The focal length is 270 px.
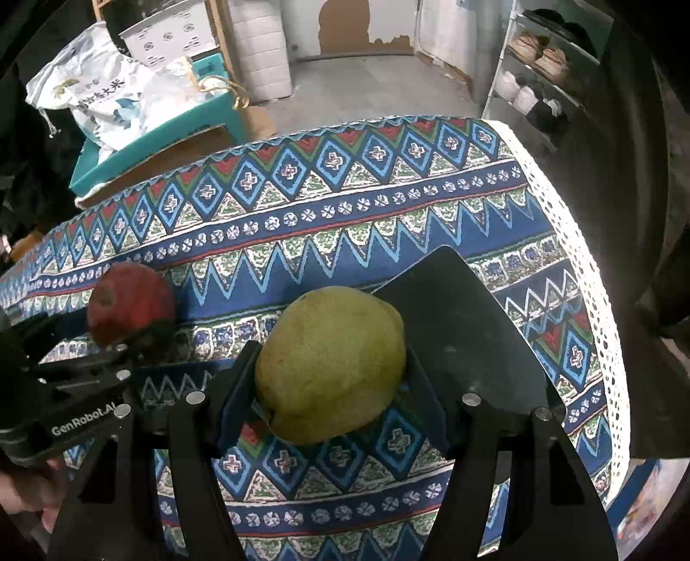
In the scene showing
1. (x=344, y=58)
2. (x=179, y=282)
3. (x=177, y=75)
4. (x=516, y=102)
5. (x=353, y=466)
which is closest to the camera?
(x=353, y=466)

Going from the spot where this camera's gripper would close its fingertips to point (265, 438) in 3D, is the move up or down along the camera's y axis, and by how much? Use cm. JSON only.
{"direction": "down", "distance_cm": 6.3}

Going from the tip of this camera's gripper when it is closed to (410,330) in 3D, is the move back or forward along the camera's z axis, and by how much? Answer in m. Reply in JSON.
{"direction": "forward", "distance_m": 0.028}

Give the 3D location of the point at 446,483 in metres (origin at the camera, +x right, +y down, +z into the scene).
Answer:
(0.070, 0.127, 0.118)

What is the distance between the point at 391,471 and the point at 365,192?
0.20 m

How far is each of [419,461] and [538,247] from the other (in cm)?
17.5

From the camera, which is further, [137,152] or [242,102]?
[242,102]

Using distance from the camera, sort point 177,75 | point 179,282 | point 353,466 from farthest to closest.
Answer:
point 177,75, point 179,282, point 353,466

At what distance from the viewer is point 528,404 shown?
124 mm

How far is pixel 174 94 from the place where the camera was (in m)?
0.32

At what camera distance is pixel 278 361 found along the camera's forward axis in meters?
0.09

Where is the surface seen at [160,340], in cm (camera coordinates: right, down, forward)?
(-10.9, 3.9, 13.9)

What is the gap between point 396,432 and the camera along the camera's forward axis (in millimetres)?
139

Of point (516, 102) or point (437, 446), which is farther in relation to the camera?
point (516, 102)

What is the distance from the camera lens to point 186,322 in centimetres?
17.4

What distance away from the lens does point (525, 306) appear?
5.96 inches

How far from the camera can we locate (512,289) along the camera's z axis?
0.518 ft

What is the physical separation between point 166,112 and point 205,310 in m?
0.40

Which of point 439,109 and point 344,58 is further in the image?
point 344,58

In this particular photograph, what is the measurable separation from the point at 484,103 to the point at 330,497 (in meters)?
1.37

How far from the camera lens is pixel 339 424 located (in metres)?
0.09

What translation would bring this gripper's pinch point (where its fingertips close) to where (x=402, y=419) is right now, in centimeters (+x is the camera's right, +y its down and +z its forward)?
(4.1, 4.9, 1.3)

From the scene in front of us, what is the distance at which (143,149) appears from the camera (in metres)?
0.32

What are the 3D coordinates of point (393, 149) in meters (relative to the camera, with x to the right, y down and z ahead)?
(0.051, -0.110, 0.204)

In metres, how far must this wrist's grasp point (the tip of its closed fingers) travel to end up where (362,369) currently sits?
0.04

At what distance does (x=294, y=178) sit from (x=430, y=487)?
0.790 feet

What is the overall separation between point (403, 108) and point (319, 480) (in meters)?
1.11
